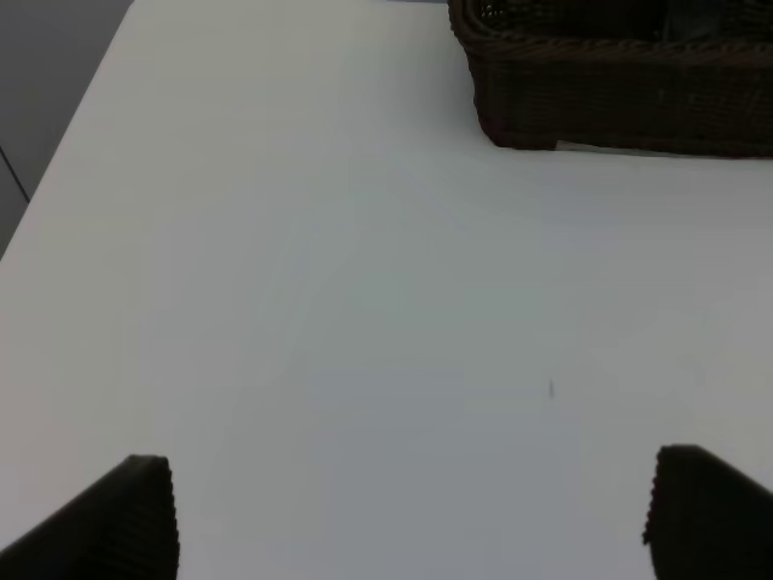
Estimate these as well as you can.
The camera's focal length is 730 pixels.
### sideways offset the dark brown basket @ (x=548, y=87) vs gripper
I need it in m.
Roughly 0.100 m right for the dark brown basket @ (x=548, y=87).

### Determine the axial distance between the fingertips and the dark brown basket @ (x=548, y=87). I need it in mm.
That'd be 385 mm.

